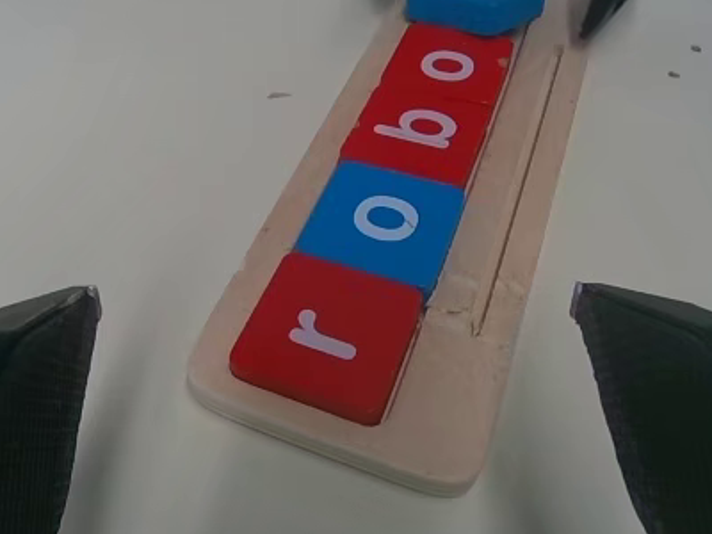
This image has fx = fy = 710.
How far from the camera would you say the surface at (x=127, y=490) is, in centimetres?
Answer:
About 12 centimetres
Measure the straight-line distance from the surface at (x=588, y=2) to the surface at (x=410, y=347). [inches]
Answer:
About 5 inches
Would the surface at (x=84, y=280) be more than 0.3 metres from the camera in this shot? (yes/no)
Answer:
No
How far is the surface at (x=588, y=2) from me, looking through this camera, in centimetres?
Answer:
About 21 centimetres
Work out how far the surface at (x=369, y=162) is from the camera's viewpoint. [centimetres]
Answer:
About 16 centimetres
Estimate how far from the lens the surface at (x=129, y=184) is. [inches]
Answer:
About 7 inches
